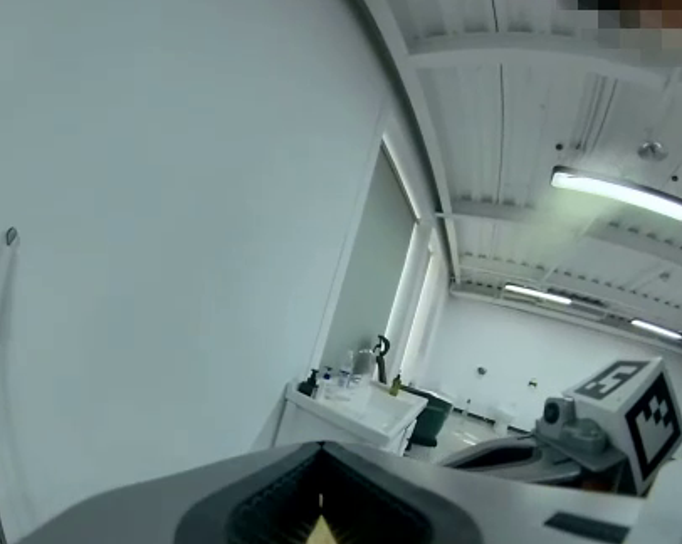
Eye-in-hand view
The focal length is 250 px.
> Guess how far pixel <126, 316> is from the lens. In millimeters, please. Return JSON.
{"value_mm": 481}
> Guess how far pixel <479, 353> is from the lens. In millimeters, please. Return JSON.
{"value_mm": 4423}
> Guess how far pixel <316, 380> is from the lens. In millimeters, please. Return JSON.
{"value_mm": 1043}
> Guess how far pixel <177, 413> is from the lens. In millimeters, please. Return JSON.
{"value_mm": 587}
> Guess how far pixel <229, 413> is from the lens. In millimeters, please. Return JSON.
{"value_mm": 758}
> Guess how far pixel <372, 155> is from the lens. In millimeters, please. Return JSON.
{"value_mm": 1440}
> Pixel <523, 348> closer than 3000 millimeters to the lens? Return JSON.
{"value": false}
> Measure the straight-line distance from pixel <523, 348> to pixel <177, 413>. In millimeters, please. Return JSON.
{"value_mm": 5402}
